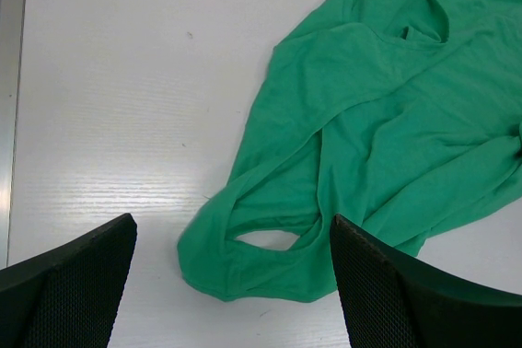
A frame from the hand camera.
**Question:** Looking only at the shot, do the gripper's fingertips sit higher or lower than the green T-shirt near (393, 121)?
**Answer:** lower

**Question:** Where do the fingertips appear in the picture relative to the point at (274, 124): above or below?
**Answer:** below

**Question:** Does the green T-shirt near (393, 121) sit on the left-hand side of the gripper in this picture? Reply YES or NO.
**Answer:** NO

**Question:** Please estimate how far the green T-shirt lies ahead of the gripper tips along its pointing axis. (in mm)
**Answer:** 226

